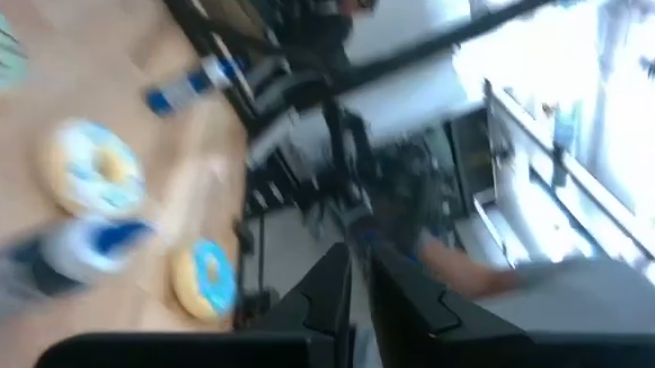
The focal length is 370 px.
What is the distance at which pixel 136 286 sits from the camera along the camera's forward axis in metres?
0.30

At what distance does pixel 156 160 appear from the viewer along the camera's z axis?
0.40m

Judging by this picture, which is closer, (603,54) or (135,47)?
(135,47)

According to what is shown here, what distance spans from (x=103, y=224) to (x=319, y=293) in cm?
14.1

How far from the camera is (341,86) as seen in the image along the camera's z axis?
722 millimetres

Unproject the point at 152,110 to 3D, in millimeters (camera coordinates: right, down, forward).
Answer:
(-208, -87, 435)

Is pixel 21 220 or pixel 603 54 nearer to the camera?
pixel 21 220

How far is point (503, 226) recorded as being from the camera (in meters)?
3.66

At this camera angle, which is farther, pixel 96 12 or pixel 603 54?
pixel 603 54

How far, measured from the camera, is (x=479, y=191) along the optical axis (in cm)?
378.9

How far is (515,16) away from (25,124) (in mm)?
764

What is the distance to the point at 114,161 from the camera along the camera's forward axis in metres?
0.30

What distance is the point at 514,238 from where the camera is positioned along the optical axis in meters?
3.60

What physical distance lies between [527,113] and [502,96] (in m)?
0.27

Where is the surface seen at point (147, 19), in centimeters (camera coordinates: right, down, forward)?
(-25.2, -23.0, 51.0)

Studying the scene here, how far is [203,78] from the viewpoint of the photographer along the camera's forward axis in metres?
0.42

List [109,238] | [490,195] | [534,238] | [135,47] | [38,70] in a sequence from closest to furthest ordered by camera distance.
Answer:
[109,238], [38,70], [135,47], [534,238], [490,195]

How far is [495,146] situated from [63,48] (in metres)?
3.80

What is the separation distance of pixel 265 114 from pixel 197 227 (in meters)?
0.37

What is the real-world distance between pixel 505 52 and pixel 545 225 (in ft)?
5.28

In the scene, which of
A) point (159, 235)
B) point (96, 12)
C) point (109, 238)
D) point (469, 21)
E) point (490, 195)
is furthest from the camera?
point (490, 195)

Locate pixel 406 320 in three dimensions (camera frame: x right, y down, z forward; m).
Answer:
(0.015, 0.026, 0.069)

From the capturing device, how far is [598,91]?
8.642 ft
